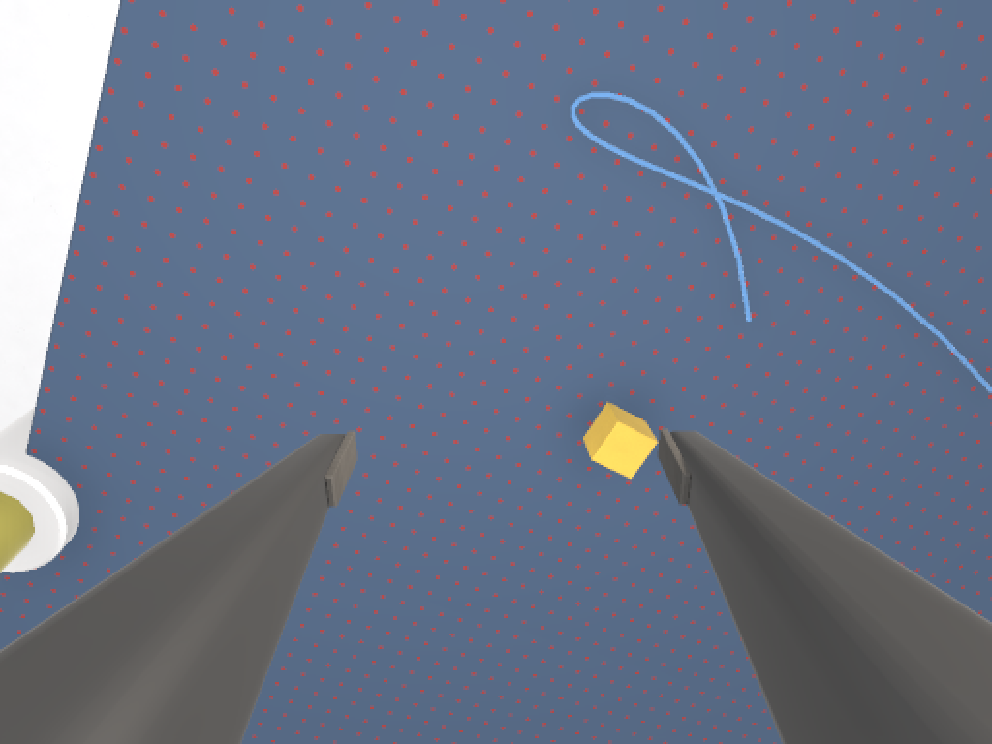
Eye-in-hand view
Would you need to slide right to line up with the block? yep
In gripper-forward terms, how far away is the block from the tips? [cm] 27.4
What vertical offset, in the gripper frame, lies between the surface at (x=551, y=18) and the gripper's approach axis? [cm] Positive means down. -11.2
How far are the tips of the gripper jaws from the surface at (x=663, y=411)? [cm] 35.7
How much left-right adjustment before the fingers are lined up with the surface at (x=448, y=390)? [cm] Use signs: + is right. -3.8
